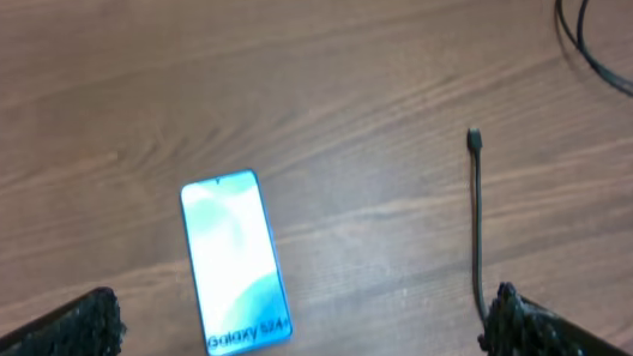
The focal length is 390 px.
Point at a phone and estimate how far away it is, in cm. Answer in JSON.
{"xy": [230, 242], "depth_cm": 35.5}
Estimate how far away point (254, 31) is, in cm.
44.7
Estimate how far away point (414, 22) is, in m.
0.460
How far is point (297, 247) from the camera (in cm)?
36.4
